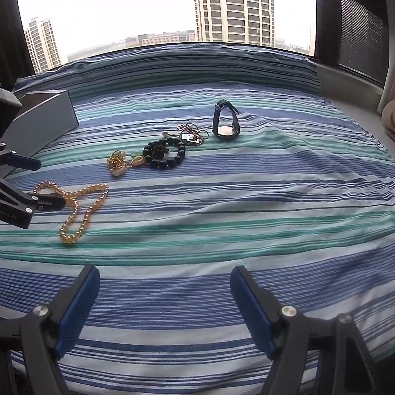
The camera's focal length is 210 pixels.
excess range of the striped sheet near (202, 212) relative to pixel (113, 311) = 0.08 m
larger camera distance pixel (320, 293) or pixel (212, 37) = pixel (212, 37)
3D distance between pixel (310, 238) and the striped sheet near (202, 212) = 0.14 m
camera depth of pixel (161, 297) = 0.18 m
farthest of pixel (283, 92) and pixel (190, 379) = pixel (283, 92)
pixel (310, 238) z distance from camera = 0.23 m
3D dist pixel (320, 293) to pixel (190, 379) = 0.15 m
